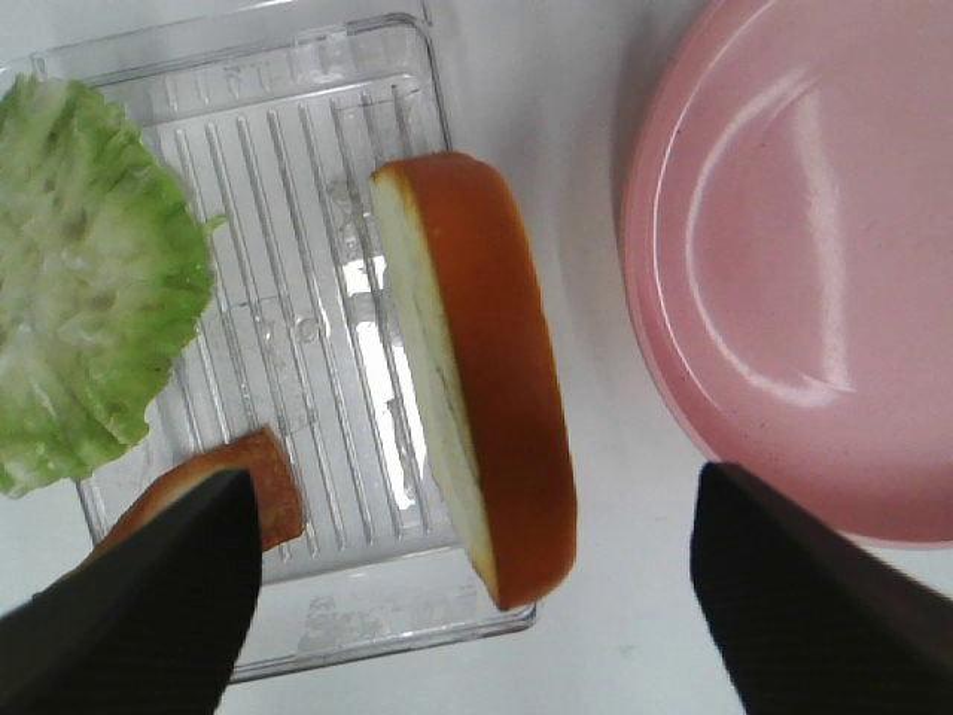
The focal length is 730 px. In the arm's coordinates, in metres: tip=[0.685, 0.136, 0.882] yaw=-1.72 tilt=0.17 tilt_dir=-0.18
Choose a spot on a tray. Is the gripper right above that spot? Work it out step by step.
Tray: pixel (273, 105)
Spot straight below the gripper: (471, 479)
Error right in the image ~ -0.068 m
Error up in the image ~ 0.079 m
Image right, in the arm's axes = (cos(yaw), sin(yaw)) = (cos(-1.72), sin(-1.72)) = (-0.149, -0.989)
Image up, in the arm's axes = (-sin(yaw), cos(yaw)) = (0.989, -0.149)
Move = error right * image right + error up * image up = -0.068 * (-0.149, -0.989) + 0.079 * (0.989, -0.149) = (0.088, 0.055) m
Goal = tip + move = (0.685, 0.136) + (0.088, 0.055) = (0.773, 0.191) m
Length of the move = sqrt(0.088**2 + 0.055**2) = 0.104 m
Lined up (within 0.02 m)? 0.104 >= 0.02, so no
